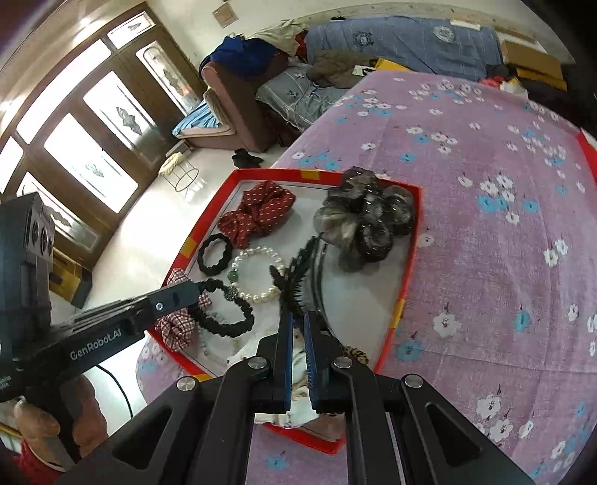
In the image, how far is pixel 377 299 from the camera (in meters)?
0.198

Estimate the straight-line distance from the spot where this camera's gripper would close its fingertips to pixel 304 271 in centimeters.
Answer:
7.9

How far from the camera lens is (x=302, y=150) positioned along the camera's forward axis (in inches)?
13.57

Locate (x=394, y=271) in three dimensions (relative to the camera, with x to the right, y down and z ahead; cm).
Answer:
(9.5, 1.3, 20.4)

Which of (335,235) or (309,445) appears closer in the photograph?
(309,445)

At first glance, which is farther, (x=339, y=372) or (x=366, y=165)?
(x=366, y=165)

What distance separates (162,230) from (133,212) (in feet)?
3.907

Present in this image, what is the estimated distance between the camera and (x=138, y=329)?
10.0 centimetres

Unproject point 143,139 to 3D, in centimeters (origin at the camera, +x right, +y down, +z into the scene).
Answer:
(-210.4, -163.7, 236.1)

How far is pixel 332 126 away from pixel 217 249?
0.939 ft

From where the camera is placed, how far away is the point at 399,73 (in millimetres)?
402

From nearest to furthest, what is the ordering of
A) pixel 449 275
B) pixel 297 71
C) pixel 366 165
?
pixel 449 275, pixel 366 165, pixel 297 71

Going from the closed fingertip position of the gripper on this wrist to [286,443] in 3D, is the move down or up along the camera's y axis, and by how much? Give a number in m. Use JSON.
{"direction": "down", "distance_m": 0.136}

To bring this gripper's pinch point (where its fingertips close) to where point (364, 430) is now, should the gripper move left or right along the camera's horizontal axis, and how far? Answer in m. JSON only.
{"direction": "right", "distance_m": 0.018}

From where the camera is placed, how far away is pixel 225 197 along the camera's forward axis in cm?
32.4

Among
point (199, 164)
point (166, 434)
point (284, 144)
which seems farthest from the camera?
point (199, 164)

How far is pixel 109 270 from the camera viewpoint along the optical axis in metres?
2.125

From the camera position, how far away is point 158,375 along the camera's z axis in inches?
9.36

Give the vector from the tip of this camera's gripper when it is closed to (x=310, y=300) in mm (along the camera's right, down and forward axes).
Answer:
(13, 3, 78)

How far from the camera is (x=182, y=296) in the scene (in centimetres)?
15.6

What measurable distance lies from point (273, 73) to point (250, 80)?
203 millimetres

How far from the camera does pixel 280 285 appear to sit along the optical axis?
201 millimetres

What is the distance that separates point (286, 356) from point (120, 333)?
0.082m

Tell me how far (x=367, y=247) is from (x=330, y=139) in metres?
0.236

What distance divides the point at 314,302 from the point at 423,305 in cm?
10.2

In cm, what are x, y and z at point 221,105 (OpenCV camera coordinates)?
(-56.8, -117.0, 141.6)
